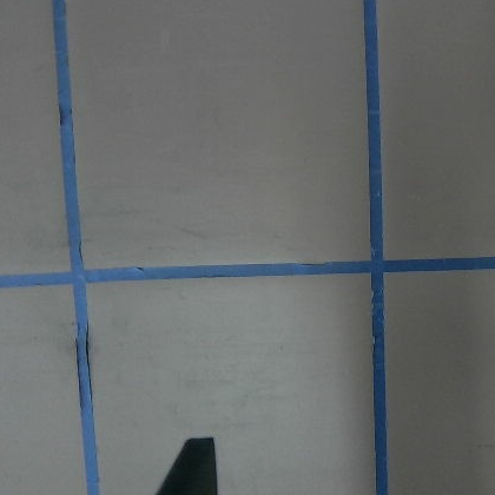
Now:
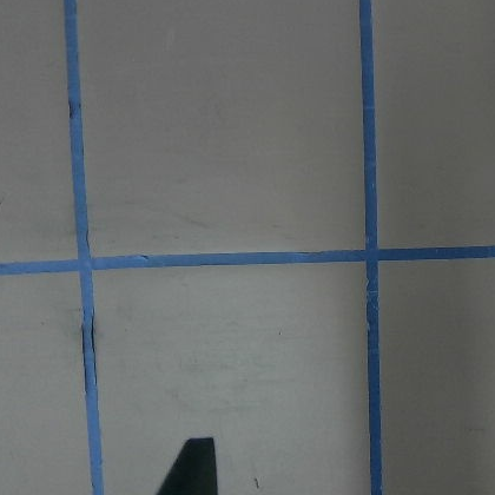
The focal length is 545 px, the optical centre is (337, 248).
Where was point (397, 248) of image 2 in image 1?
[404, 258]
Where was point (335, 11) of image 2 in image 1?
[338, 10]
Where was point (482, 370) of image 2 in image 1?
[492, 385]
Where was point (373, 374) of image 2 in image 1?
[378, 389]
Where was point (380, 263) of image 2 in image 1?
[386, 275]
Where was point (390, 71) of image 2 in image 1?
[396, 73]
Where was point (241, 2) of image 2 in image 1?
[238, 1]
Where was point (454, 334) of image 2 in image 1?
[463, 348]
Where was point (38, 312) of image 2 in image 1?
[30, 327]
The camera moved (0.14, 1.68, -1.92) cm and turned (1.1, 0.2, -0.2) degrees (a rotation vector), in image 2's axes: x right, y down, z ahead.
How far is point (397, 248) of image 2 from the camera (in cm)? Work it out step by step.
Same point in image 1: (404, 258)
Lens distortion: small
Without the rotation = (404, 258) rotated by (-1.1, -0.2, 0.2) degrees = (402, 269)
Shift in y = 269 - 248 = 21 px
Pixels from centre = 269 - 248 = 21 px
Depth = (focal length * move down - pixels from centre * move ahead) / shift = (545 * 1.68 - 21 * (-1.92)) / 21 = (915.6 - (-40.32)) / 21 = 955.92 / 21 = 45.5 cm
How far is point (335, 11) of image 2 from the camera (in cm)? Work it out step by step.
Same point in image 1: (338, 10)
Lens distortion: small
Without the rotation = (338, 10) rotated by (-1.1, -0.2, 0.2) degrees = (337, 22)
Shift in y = 22 - 11 = 11 px
Pixels from centre = 22 - 248 = -226 px
Depth = (focal length * move down - pixels from centre * move ahead) / shift = (545 * 1.68 - (-226) * (-1.92)) / 11 = (915.6 - 433.92) / 11 = 481.68 / 11 = 43.8 cm
